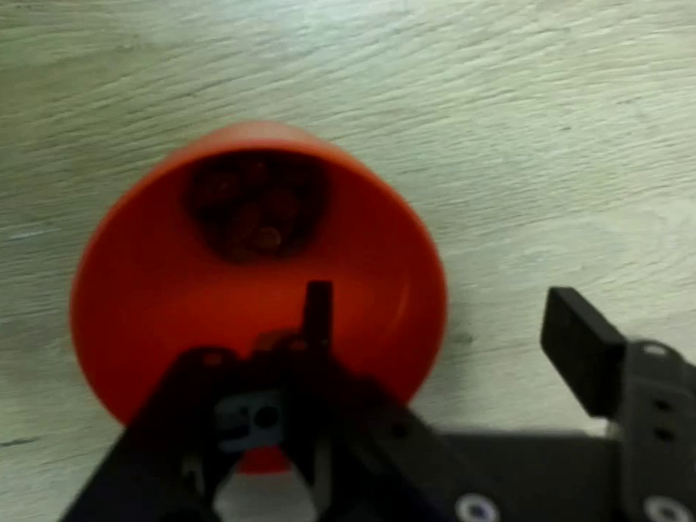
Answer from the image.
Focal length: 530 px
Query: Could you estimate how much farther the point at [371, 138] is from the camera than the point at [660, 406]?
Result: about 14.3 centimeters
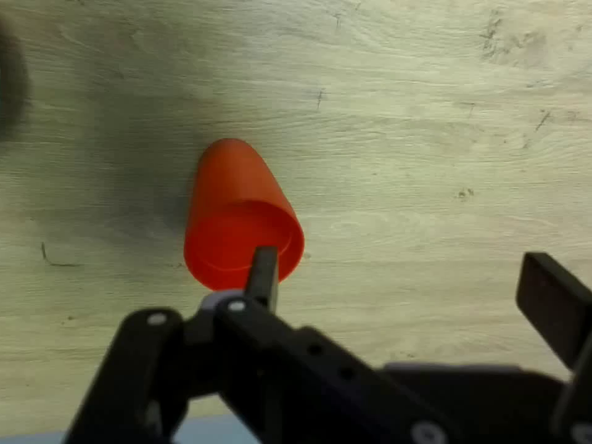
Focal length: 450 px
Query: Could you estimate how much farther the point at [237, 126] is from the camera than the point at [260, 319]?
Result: about 28.6 centimeters
